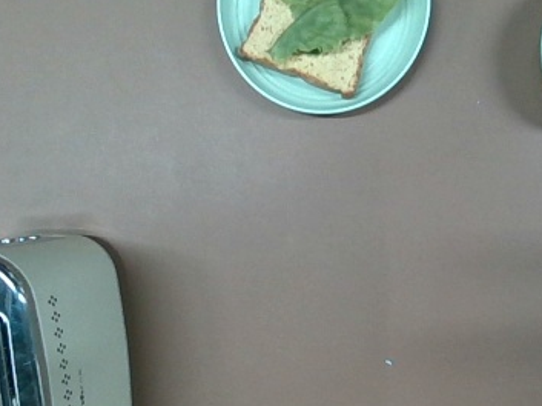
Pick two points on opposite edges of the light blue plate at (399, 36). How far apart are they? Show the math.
Real size: about 19.9 cm
Opposite edges: (217, 9), (430, 9)
Size in the image = 430 - 217 = 213 px
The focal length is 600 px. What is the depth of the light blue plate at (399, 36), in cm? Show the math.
Depth = focal length * real size / size in the image = 600 * 19.9 / 213 = 56.1 cm
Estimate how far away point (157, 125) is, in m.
0.594
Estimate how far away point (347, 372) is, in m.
0.619
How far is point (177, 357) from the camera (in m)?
0.627
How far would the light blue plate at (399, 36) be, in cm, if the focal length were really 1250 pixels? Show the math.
Depth = focal length * real size / size in the image = 1250 * 19.9 / 213 = 116.8 cm
